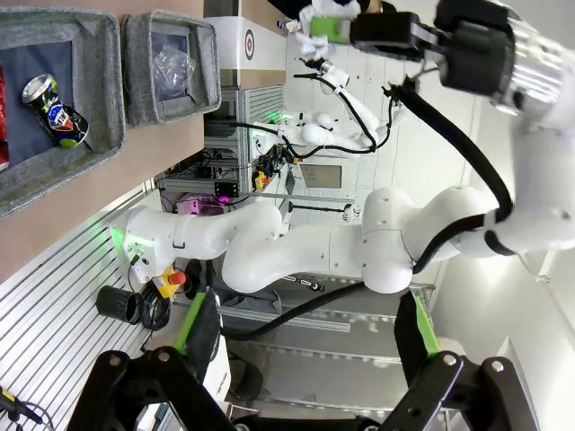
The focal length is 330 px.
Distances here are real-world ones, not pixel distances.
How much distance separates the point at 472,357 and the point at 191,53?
290.2 cm

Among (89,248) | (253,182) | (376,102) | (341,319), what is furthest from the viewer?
(341,319)

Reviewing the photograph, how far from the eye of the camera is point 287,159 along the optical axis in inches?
99.11

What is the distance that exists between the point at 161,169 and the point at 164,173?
142.6cm

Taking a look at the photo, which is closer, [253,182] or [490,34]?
[490,34]

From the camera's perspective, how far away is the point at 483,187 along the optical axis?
8.617 ft

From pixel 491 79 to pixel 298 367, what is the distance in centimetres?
316.9

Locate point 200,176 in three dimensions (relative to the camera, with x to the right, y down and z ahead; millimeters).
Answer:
(-653, -315, 2288)

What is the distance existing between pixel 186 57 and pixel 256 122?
4.092 feet

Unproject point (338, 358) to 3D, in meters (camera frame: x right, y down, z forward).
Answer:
(0.472, 1.390, 3.046)

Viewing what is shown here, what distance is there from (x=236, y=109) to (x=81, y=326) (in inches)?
55.39

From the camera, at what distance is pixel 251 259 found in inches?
27.62

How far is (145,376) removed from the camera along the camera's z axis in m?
0.089

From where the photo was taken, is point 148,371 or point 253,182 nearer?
point 148,371

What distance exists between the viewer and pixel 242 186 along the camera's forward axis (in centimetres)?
191.2

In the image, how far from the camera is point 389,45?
0.735 feet

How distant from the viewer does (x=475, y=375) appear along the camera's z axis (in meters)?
0.089

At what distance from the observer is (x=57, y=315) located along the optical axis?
0.548 metres

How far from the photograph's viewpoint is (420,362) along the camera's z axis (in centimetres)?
10.0

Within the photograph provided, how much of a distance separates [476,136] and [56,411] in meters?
3.564

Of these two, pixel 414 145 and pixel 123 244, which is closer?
pixel 123 244

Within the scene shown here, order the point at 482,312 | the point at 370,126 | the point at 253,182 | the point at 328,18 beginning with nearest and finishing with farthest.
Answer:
the point at 328,18, the point at 370,126, the point at 253,182, the point at 482,312

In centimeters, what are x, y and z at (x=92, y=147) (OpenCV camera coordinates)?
(-32.0, -11.6, 44.8)
